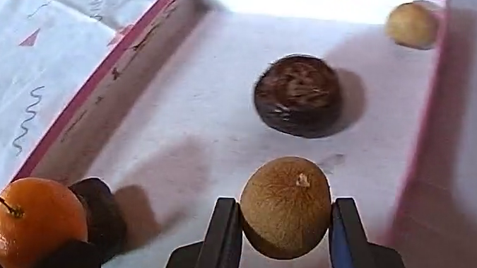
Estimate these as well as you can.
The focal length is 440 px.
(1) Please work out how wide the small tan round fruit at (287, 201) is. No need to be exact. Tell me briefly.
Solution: Somewhere near 24 millimeters.
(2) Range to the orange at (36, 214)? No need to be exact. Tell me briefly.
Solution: 128 millimeters from the camera.
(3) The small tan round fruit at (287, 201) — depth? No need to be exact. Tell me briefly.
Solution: It's about 110 millimeters away.
